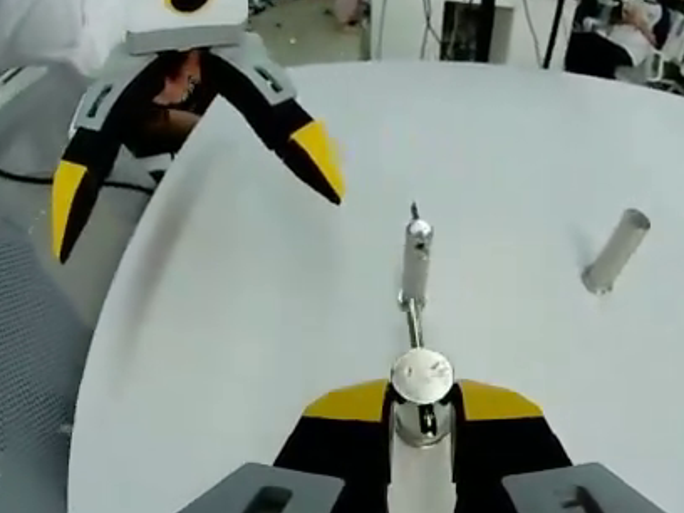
the spot at pixel (493, 208) range from camera = 26 centimeters
the spot at pixel (163, 284) rearward offset from the spot at pixel (114, 361) = 4 centimeters
Euclidean distance the spot at pixel (186, 451) to the spot at pixel (163, 284) = 12 centimeters
the spot at pixel (188, 487) vs the spot at pixel (497, 238) nearer camera = the spot at pixel (188, 487)
the spot at pixel (188, 487) to the spot at pixel (497, 238) dist = 26 centimeters
the spot at pixel (186, 280)/the spot at pixel (186, 451) farther from lens = the spot at pixel (186, 280)
